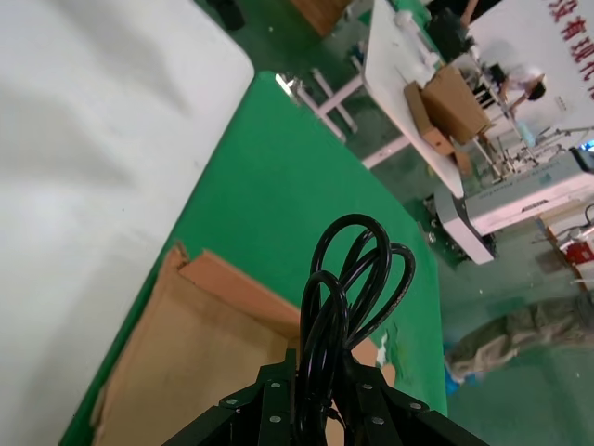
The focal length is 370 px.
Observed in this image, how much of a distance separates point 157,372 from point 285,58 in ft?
8.263

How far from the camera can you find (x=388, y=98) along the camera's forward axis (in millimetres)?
1225

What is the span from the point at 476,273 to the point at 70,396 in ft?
12.894

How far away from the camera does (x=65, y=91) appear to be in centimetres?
38.3

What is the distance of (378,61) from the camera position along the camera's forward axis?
1330mm

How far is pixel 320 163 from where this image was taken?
0.712 meters

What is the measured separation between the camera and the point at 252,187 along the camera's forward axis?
0.534 metres

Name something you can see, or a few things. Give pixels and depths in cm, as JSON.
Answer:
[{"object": "cardboard floor", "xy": [186, 353], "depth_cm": 35.2}]

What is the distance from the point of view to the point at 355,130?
273.4 cm

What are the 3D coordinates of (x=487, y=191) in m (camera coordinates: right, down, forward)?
(1.517, -0.270, 2.906)

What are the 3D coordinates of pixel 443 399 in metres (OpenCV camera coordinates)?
(0.269, 0.324, 0.673)

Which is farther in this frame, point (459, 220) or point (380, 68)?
point (459, 220)

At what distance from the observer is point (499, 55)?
453.4 centimetres

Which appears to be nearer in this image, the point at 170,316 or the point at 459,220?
the point at 170,316

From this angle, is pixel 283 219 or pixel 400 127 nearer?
pixel 283 219

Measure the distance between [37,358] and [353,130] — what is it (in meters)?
2.649

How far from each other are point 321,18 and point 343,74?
1.607 feet

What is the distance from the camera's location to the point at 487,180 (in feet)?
16.857
